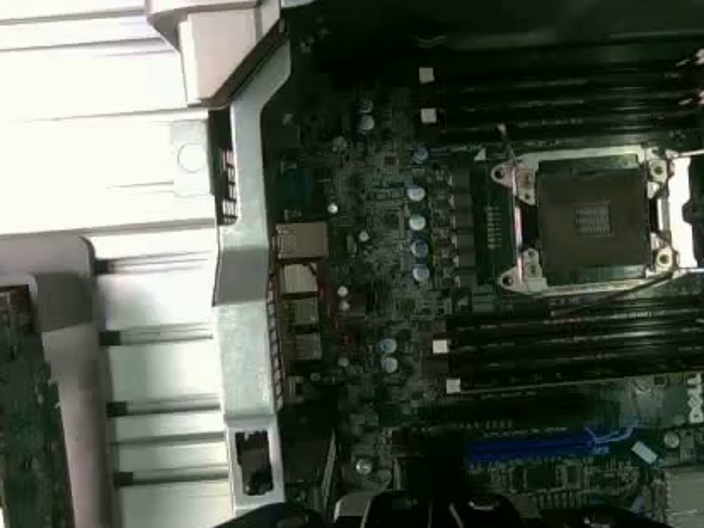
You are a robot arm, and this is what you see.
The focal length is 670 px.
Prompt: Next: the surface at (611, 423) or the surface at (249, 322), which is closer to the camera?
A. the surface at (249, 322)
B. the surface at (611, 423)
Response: A

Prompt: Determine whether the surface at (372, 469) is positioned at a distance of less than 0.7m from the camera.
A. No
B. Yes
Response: B

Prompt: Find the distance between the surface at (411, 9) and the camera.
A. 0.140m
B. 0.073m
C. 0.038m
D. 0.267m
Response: D

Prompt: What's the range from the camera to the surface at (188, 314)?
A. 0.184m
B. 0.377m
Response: B

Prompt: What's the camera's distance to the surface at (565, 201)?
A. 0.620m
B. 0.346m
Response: B

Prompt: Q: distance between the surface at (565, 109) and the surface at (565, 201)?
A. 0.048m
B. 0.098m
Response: A

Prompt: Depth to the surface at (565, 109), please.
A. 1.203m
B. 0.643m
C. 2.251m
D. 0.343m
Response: D

